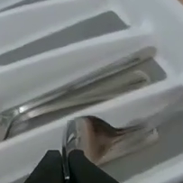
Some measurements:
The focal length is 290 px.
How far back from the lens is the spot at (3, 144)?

about 19.0 centimeters

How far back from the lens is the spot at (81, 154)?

about 9.8 centimeters

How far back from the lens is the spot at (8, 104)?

about 23.8 centimeters

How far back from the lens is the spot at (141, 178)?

about 19.5 centimeters

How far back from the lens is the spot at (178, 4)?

about 24.1 centimeters

